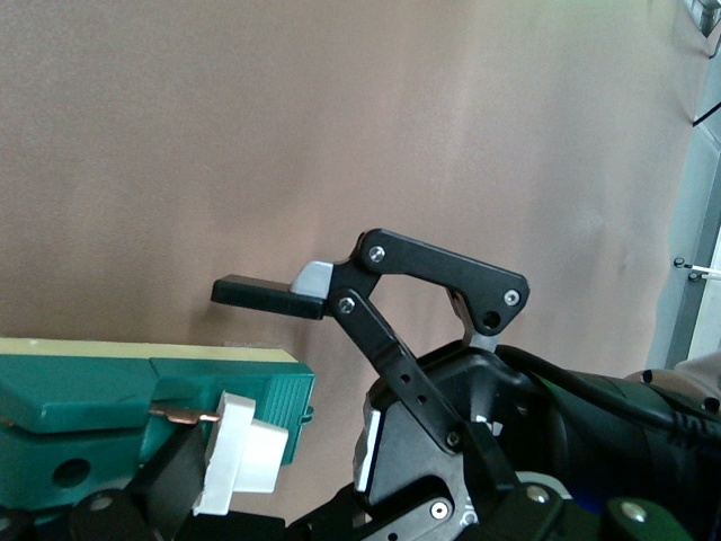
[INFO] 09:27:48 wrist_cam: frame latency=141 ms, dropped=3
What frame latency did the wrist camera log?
The wrist camera logged a frame latency of 141 ms.
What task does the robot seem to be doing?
Reaching for or handling a green and white device
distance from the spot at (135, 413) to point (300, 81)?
Straight line: 5.8 inches.
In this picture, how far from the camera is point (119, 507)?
About 4.0 inches.
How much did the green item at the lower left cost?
The photo doesn't show a price, so I can't tell what it cost.
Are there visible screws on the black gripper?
Yes, several silver ones
